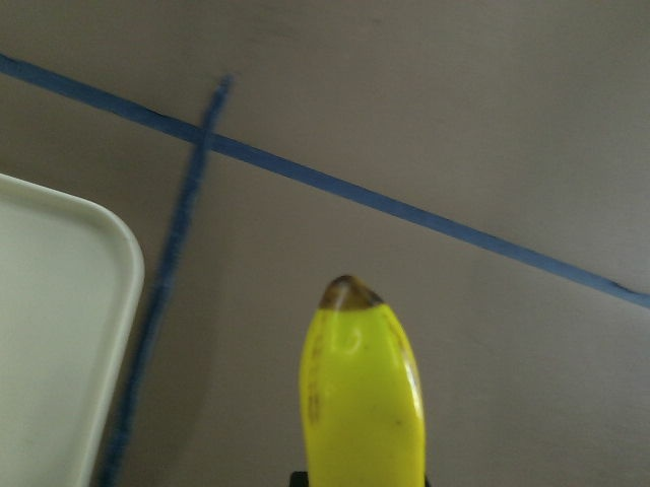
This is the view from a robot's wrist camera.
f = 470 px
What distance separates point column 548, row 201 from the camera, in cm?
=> 29.8 centimetres
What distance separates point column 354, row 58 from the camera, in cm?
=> 27.9 centimetres
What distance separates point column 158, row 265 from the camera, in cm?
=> 24.7 centimetres
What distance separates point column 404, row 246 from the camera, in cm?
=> 27.7 centimetres
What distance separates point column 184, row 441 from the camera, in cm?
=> 24.4 centimetres
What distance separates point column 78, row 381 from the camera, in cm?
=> 23.4 centimetres
